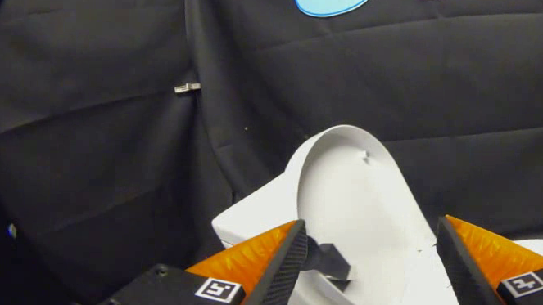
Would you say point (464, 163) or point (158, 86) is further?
point (158, 86)

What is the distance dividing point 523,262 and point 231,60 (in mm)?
1087

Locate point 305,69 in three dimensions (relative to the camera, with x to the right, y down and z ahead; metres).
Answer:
(0.102, -0.304, 0.813)

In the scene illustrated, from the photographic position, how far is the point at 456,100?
1.895ft

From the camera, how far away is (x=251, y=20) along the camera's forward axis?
0.850 metres

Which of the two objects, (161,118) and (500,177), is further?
(161,118)

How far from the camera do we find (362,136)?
461 mm

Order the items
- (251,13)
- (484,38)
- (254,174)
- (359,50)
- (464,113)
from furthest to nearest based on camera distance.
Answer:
(254,174)
(251,13)
(359,50)
(464,113)
(484,38)

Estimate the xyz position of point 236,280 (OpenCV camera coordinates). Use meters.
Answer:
(-0.022, 0.066, 0.106)

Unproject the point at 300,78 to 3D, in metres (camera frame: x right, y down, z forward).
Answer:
(0.091, -0.277, 0.840)

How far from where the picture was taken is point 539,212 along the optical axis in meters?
0.541

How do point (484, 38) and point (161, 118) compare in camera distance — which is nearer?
point (484, 38)

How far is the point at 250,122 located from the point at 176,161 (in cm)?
41.9

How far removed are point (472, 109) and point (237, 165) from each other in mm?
1033

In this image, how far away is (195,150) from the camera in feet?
4.141

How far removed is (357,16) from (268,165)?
0.766 m

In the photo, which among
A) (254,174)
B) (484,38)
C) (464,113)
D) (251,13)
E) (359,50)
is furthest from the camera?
(254,174)

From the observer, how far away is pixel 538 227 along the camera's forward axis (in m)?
0.562

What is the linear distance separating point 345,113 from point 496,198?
2.032 feet

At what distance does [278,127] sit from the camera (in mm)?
1013

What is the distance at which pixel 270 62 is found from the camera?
2.895 ft

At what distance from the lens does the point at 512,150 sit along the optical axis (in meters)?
0.533

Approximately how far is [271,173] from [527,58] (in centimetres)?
107.1
